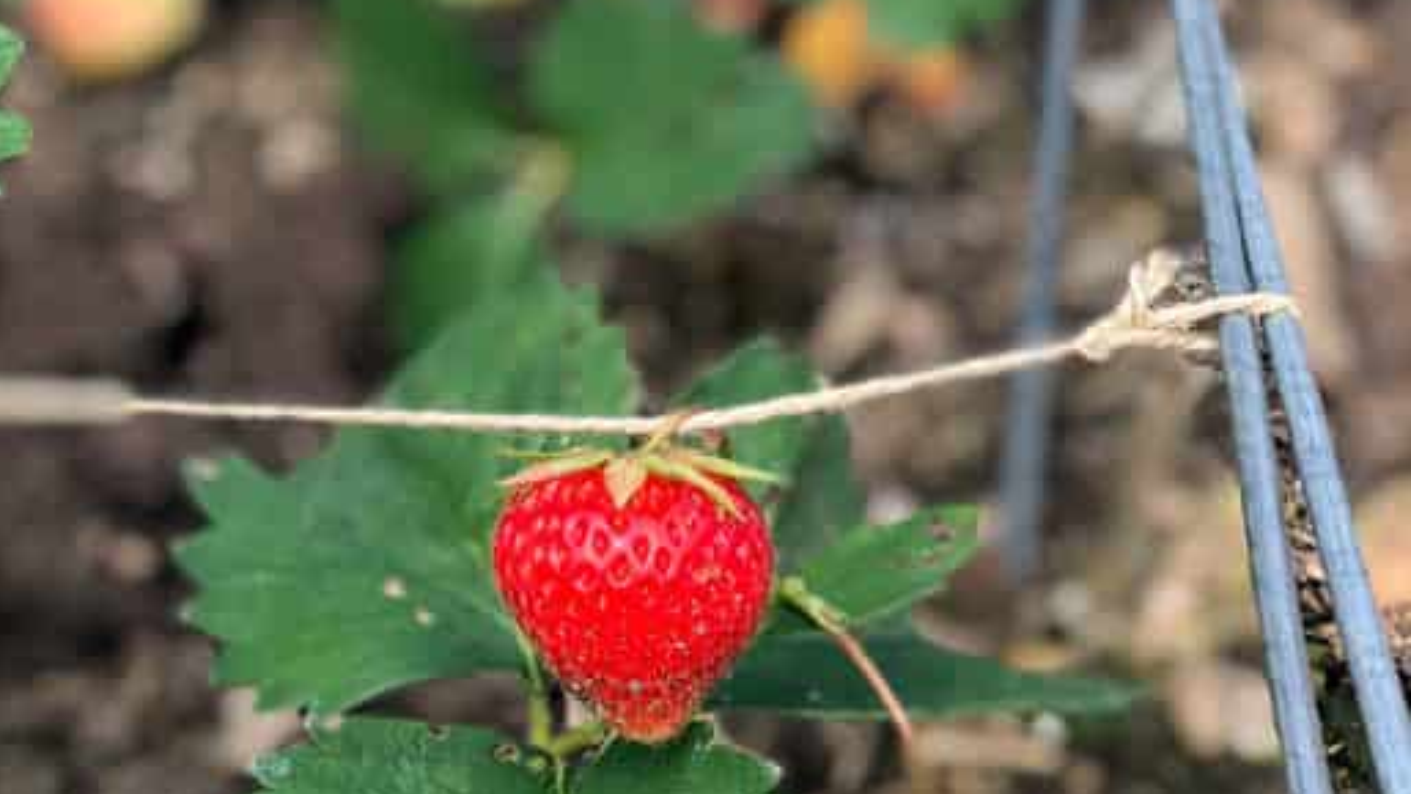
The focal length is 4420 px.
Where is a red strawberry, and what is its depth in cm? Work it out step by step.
Pixel: (635, 581)
Opposite edges: (544, 465), (712, 685)
Apparent size = √((712 − 544)² + (685 − 465)²) = 277 px
Physical size ≈ 2.8 cm
Depth = focal length × physical size ÷ apparent size = 4420 × 2.8 ÷ 277 = 44.7 cm
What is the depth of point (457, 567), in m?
0.514
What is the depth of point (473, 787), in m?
0.480
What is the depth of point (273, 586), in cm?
51.4
